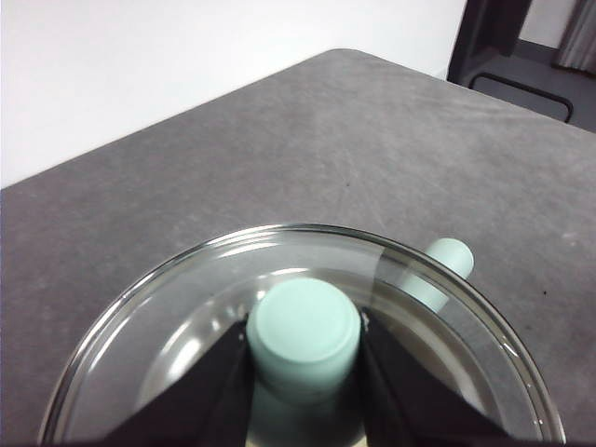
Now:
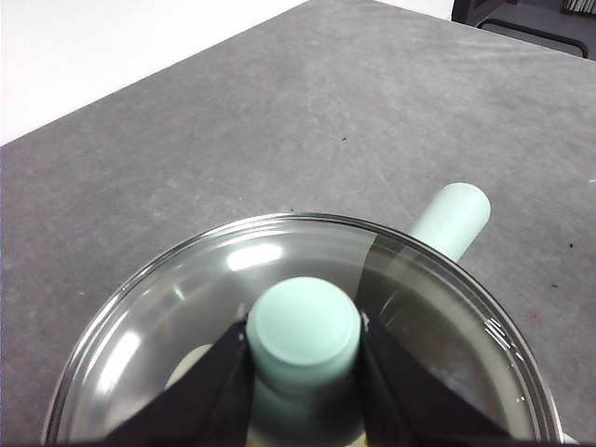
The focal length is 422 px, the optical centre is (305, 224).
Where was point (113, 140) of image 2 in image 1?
[139, 174]
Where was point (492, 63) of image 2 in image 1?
[482, 123]
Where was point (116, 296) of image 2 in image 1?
moved
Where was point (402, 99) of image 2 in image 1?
[401, 151]
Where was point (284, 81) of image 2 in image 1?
[295, 128]
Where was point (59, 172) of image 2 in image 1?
[90, 201]
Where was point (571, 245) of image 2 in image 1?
[544, 292]
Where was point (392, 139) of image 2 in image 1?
[390, 187]
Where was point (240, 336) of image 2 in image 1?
on the gripper
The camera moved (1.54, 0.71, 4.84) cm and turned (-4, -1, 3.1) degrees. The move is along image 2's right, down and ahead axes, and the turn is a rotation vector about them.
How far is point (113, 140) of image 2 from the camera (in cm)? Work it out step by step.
In image 1: (139, 174)
Lens distortion: small
Without the rotation = (139, 174) rotated by (4, 1, -3.1) degrees = (143, 153)
Parallax in x = 143 - 113 = 30 px
Pixels from centre = 143 - 305 = -162 px
Depth = (focal length * move right - pixels from centre * move ahead) / parallax = (422 * 1.54 - (-162) * 4.84) / 30 = (649.88 - (-784.08)) / 30 = 1433.96 / 30 = 47.8 cm
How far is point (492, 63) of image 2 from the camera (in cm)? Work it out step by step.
In image 1: (482, 123)
Lens distortion: small
Without the rotation = (482, 123) rotated by (4, 1, -3.1) degrees = (488, 80)
Parallax in y = 80 - 63 = 17 px
Pixels from centre = 80 - 224 = -144 px
Depth = (focal length * move down - pixels from centre * move ahead) / parallax = (422 * 0.71 - (-144) * 4.84) / 17 = (299.62 - (-696.96)) / 17 = 996.58 / 17 = 58.6 cm
